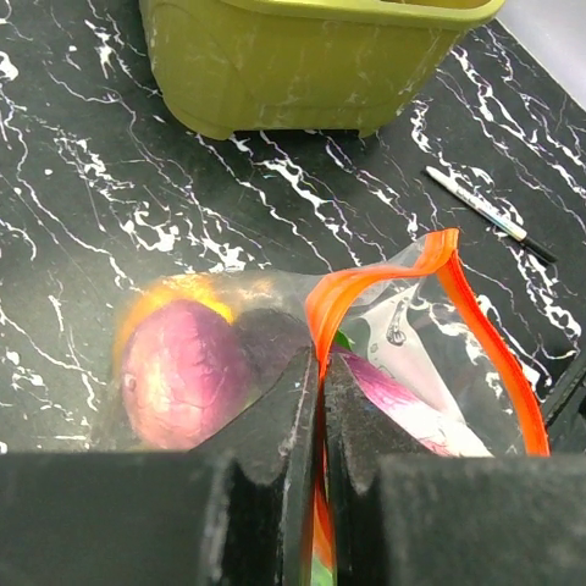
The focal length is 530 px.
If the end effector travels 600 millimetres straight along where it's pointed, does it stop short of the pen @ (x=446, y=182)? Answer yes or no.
no
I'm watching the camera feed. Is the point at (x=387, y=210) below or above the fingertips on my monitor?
above
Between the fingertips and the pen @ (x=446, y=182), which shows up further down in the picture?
the fingertips
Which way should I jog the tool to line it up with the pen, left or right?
right
